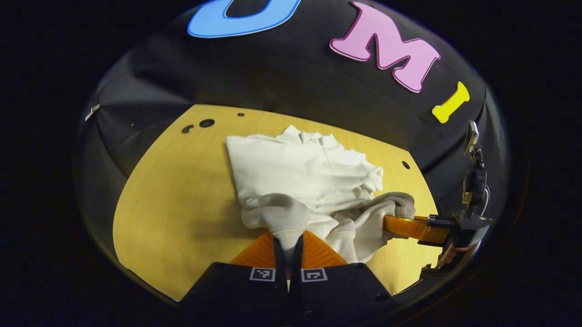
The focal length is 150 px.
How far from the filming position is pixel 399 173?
0.49 metres

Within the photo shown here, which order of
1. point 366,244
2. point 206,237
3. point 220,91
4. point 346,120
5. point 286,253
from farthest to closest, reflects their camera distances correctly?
point 346,120
point 220,91
point 206,237
point 366,244
point 286,253

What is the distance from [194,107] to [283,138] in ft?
1.36

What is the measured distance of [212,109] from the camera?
18.28 inches

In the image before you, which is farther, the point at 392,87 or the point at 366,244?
the point at 392,87

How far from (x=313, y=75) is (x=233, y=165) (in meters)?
0.34

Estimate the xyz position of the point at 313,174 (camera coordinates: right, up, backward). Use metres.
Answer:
(0.054, -0.019, -0.337)

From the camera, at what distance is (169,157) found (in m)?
0.30

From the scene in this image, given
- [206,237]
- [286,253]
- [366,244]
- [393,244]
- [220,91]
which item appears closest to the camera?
[286,253]

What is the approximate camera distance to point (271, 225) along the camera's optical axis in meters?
0.13

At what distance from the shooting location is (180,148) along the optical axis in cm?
32.6

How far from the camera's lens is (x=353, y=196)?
317 millimetres

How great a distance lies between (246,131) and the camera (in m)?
0.42

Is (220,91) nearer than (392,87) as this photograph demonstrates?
No

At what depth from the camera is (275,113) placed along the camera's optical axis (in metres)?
0.52

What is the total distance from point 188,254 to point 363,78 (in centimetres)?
62.9

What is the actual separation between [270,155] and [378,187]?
0.31m

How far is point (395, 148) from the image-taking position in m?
0.59

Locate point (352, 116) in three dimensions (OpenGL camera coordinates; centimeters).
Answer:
(22.3, 21.2, -46.3)

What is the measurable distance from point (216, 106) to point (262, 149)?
0.35 meters

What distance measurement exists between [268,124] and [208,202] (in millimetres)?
342

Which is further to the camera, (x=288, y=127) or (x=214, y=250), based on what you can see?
(x=288, y=127)

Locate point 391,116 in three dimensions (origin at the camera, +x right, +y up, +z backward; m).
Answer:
(0.378, 0.216, -0.420)
